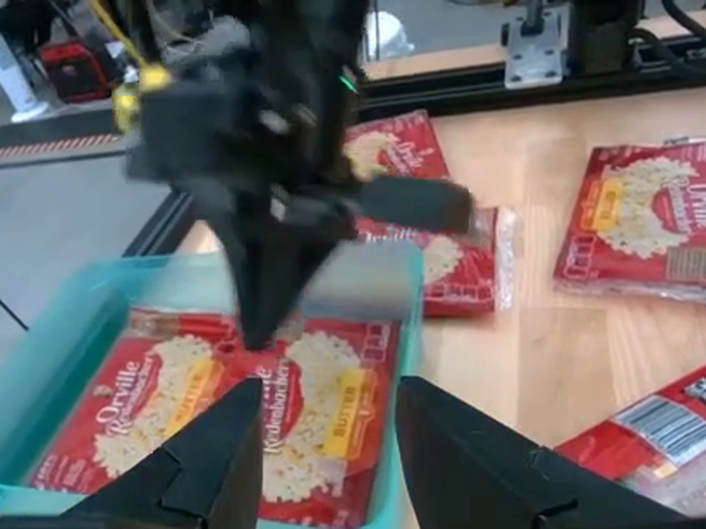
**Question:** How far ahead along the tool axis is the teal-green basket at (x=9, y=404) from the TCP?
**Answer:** The forward offset of the teal-green basket at (x=9, y=404) from the gripper's fingertips along the gripper's pointing direction is 21.4 cm.

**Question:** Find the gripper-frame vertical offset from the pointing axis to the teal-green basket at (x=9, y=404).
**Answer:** The TCP, moving up or down in the tool frame to center on the teal-green basket at (x=9, y=404), needs to go 11.8 cm down.

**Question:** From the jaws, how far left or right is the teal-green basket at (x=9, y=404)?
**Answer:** Compared with the fingertips, the teal-green basket at (x=9, y=404) sits off to the side by 18.3 cm left.

